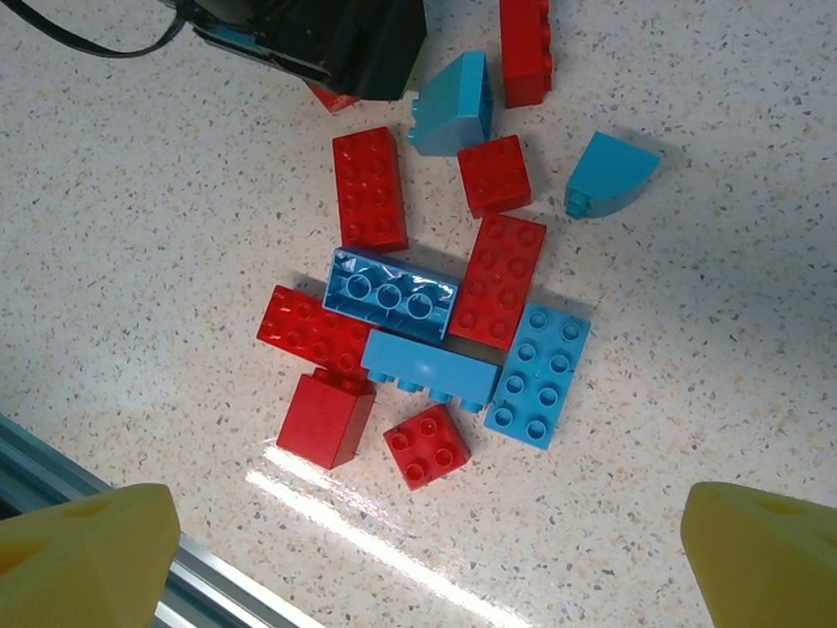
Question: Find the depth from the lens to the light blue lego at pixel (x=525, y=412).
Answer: It's about 0.240 meters away.

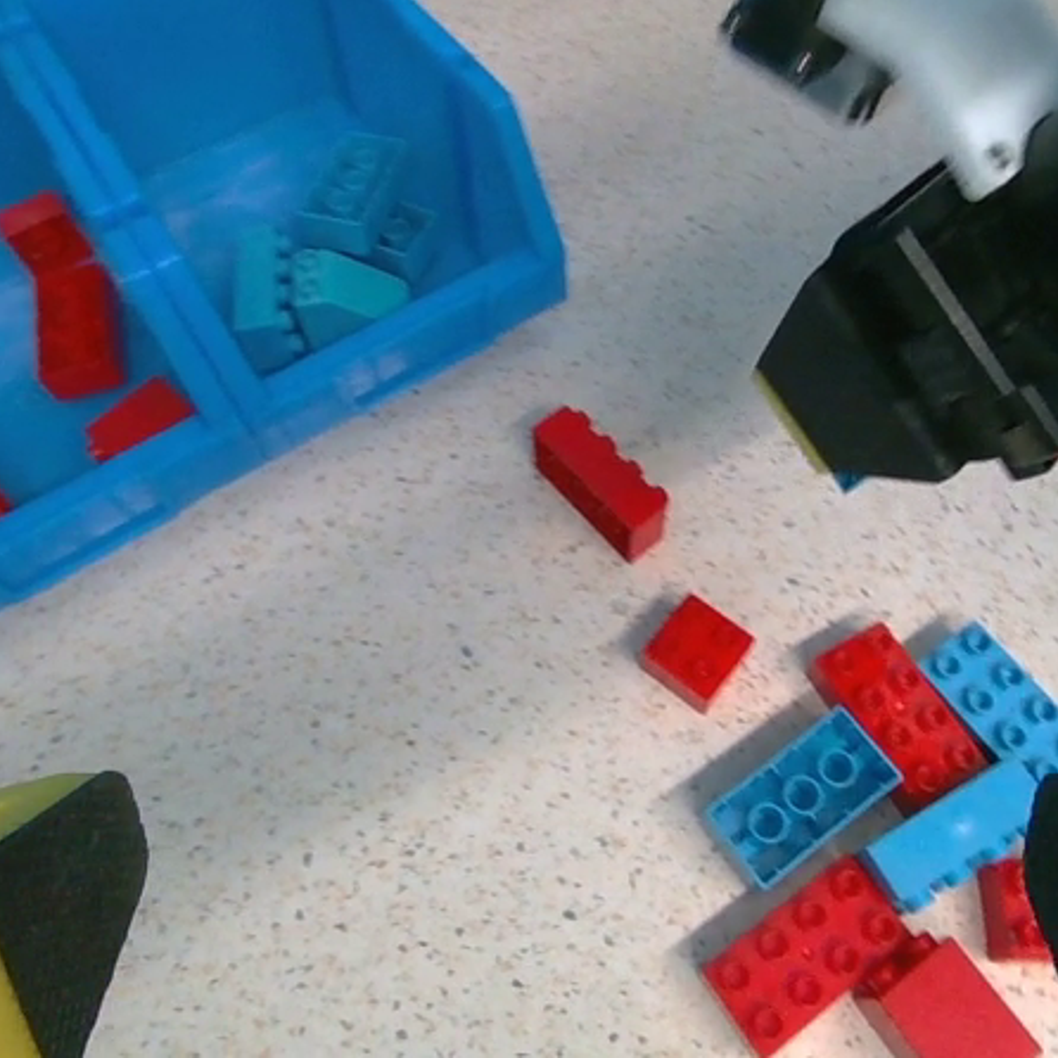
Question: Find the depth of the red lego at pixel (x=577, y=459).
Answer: It's about 0.377 meters away.

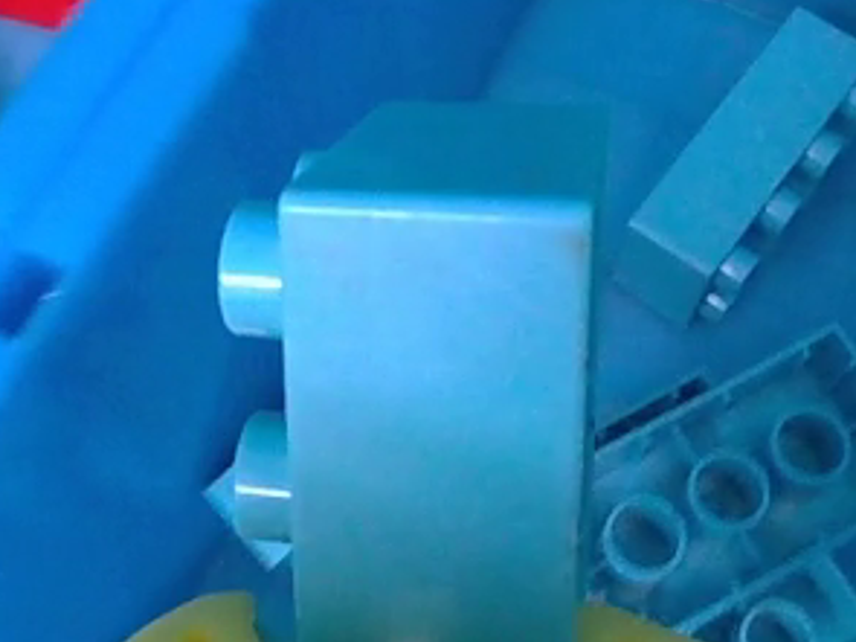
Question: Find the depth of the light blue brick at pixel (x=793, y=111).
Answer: It's about 0.229 meters away.

